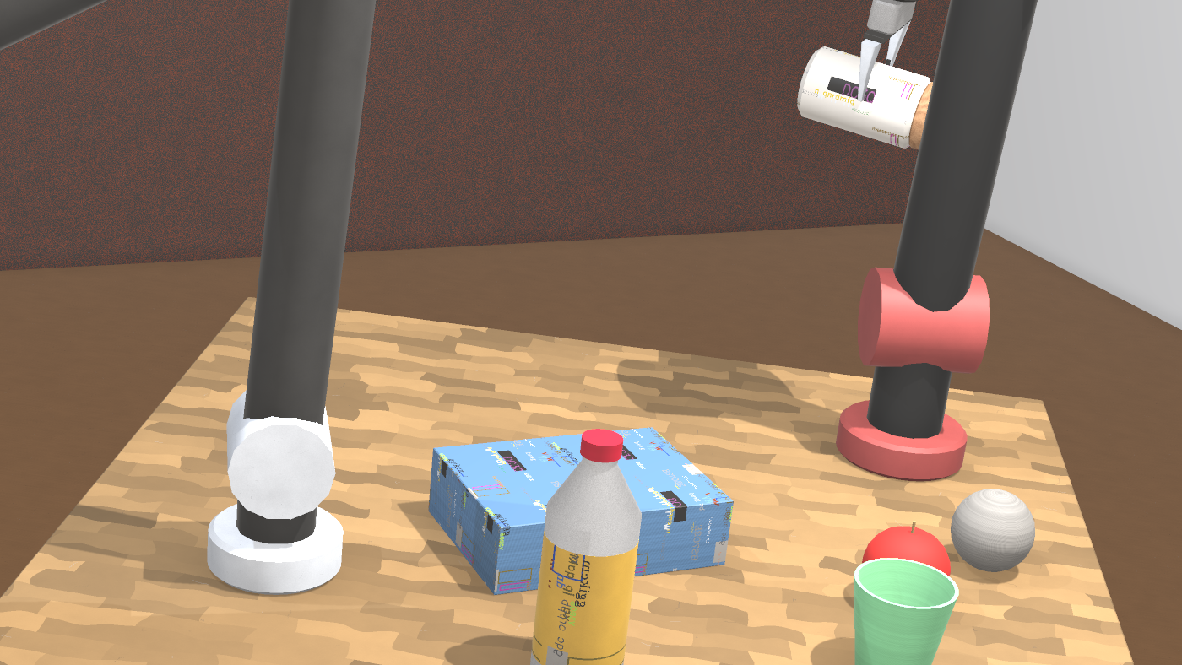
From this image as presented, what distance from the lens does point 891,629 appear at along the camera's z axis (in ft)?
4.60

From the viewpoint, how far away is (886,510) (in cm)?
172.4

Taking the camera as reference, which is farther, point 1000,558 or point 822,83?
point 822,83

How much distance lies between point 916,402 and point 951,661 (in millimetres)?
368

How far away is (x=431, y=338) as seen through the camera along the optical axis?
201.3 cm

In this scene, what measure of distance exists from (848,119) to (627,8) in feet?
10.25

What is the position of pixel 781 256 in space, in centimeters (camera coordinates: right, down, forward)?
(54.9, -22.0, 537.4)

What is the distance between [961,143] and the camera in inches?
65.67

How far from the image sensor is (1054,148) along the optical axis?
553.5 cm

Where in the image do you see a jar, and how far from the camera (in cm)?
(881, 106), 204.5 cm

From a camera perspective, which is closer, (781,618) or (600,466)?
(600,466)

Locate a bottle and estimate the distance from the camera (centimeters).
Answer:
[588,561], 133.4 centimeters

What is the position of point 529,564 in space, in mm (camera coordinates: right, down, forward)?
(-49, 188, 1503)

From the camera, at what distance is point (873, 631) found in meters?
1.41

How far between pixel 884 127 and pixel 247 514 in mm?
912

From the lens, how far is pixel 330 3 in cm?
132.1

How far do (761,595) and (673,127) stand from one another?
12.666 feet

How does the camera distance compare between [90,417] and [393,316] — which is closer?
[393,316]

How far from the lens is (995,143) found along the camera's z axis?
5.499 ft
